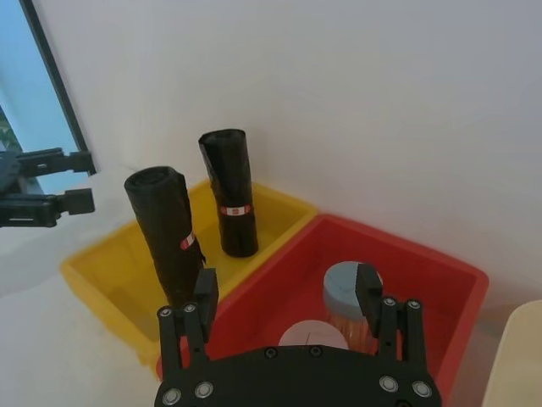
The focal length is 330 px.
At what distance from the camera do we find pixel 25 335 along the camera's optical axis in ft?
1.140

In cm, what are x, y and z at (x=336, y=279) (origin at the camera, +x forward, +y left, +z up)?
(28.1, -5.4, -6.4)

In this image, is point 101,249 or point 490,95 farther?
point 101,249

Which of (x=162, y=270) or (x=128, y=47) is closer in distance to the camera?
(x=162, y=270)

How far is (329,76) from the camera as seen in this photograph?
323mm

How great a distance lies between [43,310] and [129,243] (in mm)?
119

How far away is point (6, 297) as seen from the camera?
39.0 cm

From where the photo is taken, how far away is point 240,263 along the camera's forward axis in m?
0.418

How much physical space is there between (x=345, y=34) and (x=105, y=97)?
0.494 metres

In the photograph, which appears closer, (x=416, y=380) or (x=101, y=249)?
(x=416, y=380)

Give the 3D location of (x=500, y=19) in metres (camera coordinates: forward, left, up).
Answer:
(0.220, -0.152, 0.123)

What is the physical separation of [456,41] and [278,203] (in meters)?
0.251

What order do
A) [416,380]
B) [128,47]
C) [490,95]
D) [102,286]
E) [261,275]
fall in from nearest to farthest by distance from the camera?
[416,380], [490,95], [261,275], [102,286], [128,47]

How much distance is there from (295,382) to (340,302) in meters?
0.171

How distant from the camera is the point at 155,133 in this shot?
558 millimetres

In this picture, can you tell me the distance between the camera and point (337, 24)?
293mm

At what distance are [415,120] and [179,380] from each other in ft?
0.906

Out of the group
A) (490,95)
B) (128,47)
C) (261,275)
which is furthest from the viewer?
(128,47)

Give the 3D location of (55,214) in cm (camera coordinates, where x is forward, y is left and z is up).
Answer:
(23.0, 15.1, -0.8)

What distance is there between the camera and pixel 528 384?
269 mm

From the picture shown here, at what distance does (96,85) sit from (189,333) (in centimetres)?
62.2

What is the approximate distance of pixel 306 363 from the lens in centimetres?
10.6

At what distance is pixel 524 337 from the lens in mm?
268
